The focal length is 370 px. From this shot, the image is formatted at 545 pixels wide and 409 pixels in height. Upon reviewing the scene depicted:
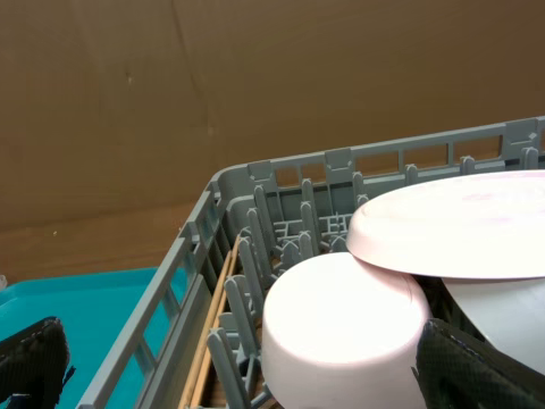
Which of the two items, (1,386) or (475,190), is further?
(475,190)

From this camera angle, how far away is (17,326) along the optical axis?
0.417m

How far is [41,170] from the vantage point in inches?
25.47

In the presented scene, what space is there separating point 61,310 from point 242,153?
13.77 inches

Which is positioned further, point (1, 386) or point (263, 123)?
point (263, 123)

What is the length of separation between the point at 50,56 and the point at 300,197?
1.499ft

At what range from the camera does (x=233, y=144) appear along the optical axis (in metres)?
0.606

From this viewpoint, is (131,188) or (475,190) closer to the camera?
(475,190)

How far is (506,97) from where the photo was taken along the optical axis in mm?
553

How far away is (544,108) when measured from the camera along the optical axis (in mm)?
557

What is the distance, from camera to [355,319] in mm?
204

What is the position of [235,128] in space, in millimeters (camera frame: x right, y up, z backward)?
(-61, 122, -594)

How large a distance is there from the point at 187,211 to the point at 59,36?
33.9 cm

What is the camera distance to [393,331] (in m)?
0.192

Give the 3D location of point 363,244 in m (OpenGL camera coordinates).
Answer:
(0.061, -0.027, -0.256)

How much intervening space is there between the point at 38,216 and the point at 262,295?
1.900 feet

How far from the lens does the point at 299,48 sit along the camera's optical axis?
53.6cm
